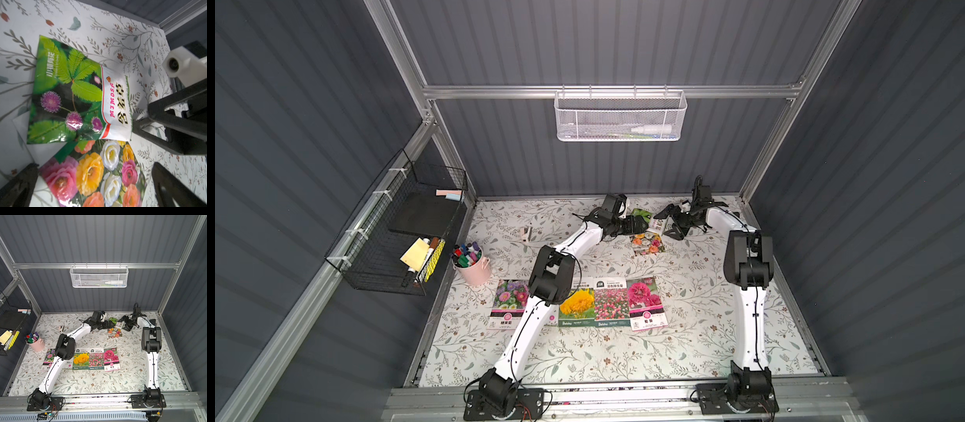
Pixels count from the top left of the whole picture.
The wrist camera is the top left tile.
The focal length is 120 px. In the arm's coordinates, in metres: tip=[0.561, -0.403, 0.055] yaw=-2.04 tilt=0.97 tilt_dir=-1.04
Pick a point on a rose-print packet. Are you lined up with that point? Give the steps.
Rose-print packet: at (98, 172)
Going straight down, the gripper lands at: (73, 163)
Offset right in the picture ≈ 0.034 m
Offset up in the picture ≈ -0.011 m
Picture right, in the arm's axes = (cos(yaw), sin(yaw)) = (cos(-2.04), sin(-2.04)) = (-0.452, -0.892)
Picture up, in the arm's axes = (-sin(yaw), cos(yaw)) = (0.892, -0.452)
Move = offset right · picture right + offset up · picture up = 0.034 · (-0.452, -0.892) + (-0.011) · (0.892, -0.452) = (-0.025, -0.025) m
Target = tip + move = (0.561, -0.403) + (-0.025, -0.025) = (0.536, -0.428) m
Distance to move = √((-0.025)² + (-0.025)²) = 0.035 m
Lined up (within 0.02 m)? 0.035 ≥ 0.02, so no
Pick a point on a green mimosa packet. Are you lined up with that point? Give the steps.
Green mimosa packet: at (68, 89)
Going straight down, the gripper lands at: (73, 163)
Offset right in the picture ≈ -0.015 m
Offset up in the picture ≈ 0.070 m
Picture right, in the arm's axes = (cos(yaw), sin(yaw)) = (cos(-2.04), sin(-2.04)) = (-0.452, -0.892)
Picture up, in the arm's axes = (-sin(yaw), cos(yaw)) = (0.892, -0.452)
Move = offset right · picture right + offset up · picture up = -0.015 · (-0.452, -0.892) + 0.070 · (0.892, -0.452) = (0.069, -0.018) m
Target = tip + move = (0.561, -0.403) + (0.069, -0.018) = (0.630, -0.421) m
Distance to move = √(0.069² + (-0.018)²) = 0.071 m
Lined up (within 0.02 m)? 0.071 ≥ 0.02, so no
